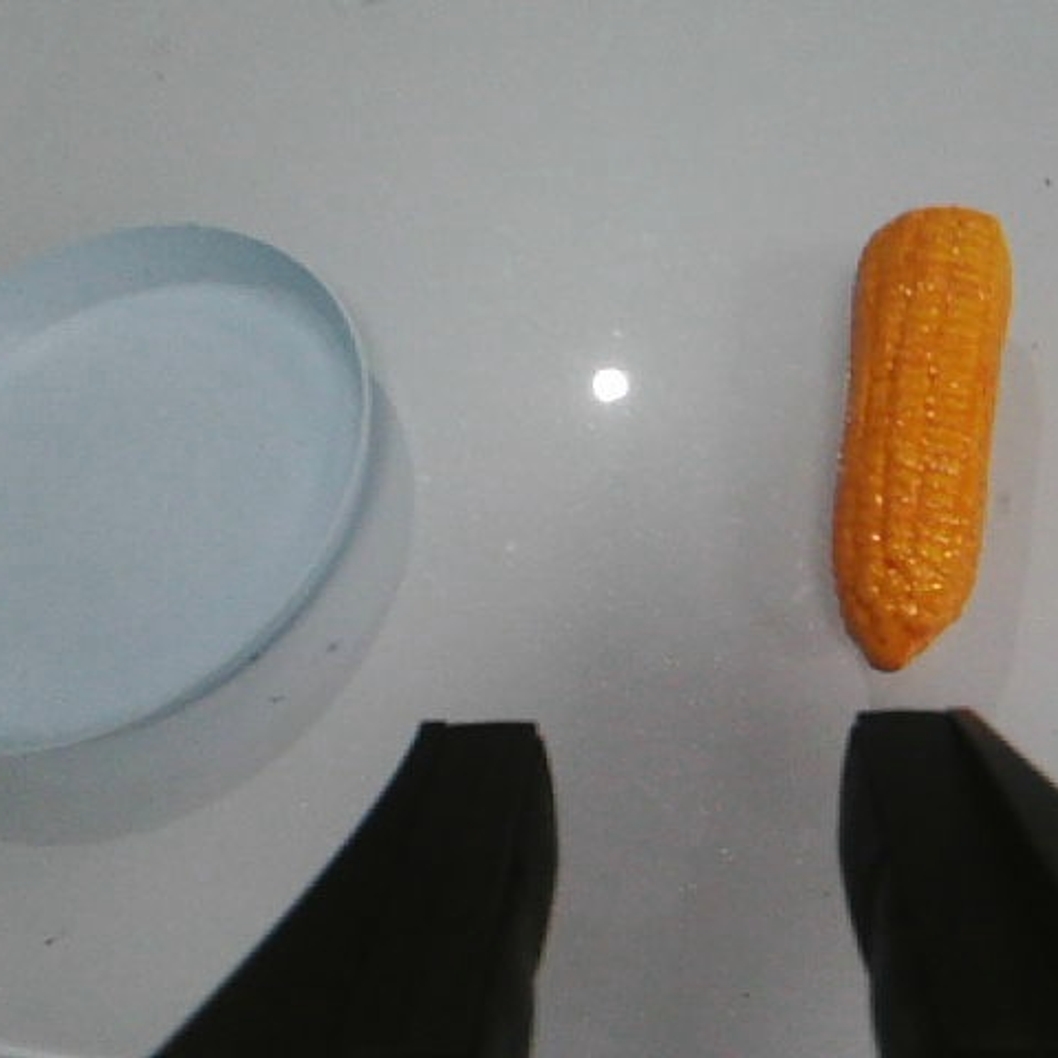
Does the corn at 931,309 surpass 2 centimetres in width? Yes.
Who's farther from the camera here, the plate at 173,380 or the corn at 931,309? The plate.
